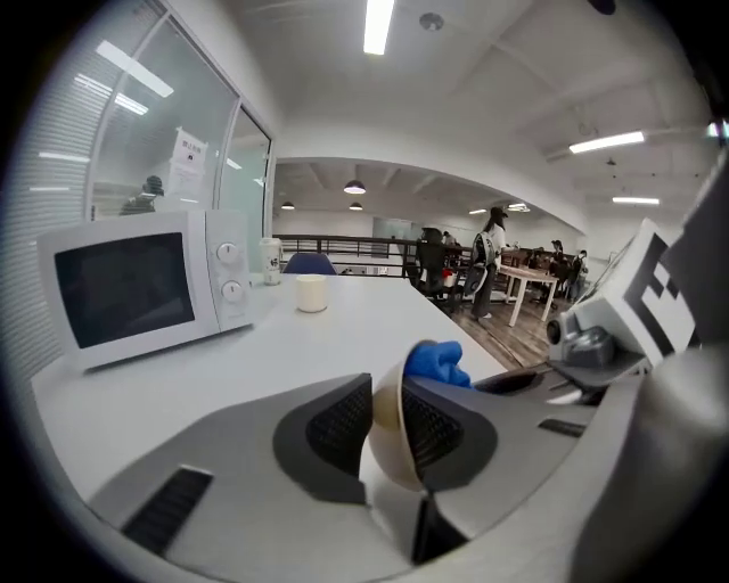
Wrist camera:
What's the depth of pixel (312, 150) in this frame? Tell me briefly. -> The camera is separated from pixel (312, 150) by 187.3 centimeters.
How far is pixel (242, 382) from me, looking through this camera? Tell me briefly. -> Pixel (242, 382) lies at roughly 19.9 centimeters from the camera.
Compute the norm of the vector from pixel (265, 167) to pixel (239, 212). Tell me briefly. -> Straight-line distance, pixel (265, 167) to pixel (239, 212): 225.8 centimeters.
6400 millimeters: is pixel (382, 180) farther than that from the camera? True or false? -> false
